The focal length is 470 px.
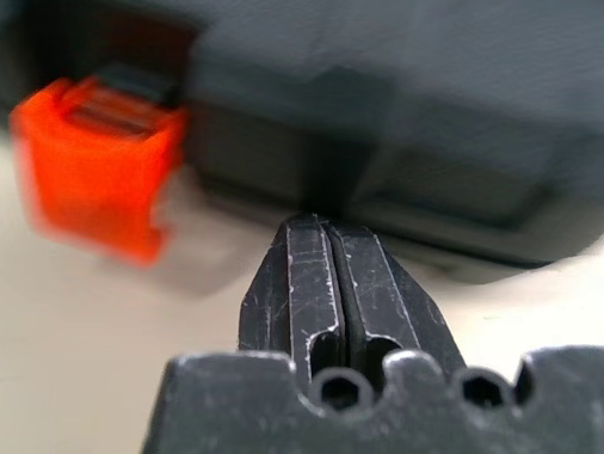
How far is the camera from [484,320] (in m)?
0.123

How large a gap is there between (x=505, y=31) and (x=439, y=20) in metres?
0.011

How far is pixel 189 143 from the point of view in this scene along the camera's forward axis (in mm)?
88

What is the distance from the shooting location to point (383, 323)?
0.062m

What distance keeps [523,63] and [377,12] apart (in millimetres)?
25

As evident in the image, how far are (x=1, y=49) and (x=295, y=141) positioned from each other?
2.31 inches

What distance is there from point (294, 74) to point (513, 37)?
38 mm

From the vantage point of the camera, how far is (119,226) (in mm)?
94

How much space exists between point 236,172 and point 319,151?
0.019m

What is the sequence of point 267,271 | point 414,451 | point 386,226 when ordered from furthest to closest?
point 386,226 > point 267,271 > point 414,451

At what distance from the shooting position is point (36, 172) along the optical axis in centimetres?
8.6

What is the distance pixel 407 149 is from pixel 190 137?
0.127 feet

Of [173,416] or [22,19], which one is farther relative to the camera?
[22,19]

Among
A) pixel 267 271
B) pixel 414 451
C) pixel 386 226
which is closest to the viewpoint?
pixel 414 451

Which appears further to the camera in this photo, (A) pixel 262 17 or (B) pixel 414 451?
(A) pixel 262 17

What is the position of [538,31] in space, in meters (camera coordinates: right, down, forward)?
(0.040, -0.033, 0.081)

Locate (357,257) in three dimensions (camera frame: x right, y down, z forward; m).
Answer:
(0.009, 0.005, 0.074)

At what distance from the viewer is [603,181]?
7.9cm

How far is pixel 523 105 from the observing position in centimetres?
7.4

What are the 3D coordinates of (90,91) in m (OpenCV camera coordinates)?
(-0.040, -0.026, 0.088)

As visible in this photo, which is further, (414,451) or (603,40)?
(603,40)

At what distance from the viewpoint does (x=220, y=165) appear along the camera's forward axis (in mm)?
90

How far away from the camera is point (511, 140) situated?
0.074 m
